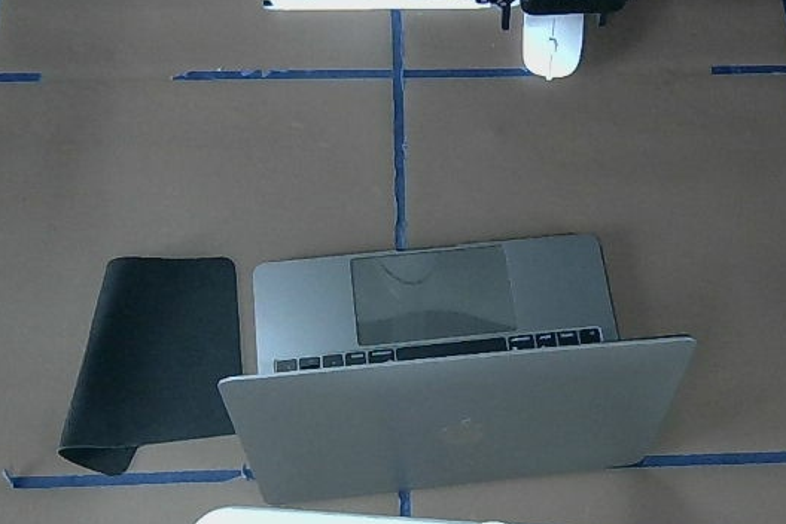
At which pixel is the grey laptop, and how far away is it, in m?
(480, 368), 0.656 m
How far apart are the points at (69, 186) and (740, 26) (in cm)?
67.0
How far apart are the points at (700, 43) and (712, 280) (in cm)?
26.5
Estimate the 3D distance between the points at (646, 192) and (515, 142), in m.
0.13
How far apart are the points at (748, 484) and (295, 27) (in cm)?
61.2
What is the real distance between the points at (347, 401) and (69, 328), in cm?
33.7
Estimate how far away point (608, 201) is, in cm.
95.3
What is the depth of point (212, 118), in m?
0.97
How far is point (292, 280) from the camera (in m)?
0.89
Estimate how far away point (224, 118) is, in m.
0.97
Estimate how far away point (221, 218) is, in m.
0.92
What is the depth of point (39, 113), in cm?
96.2
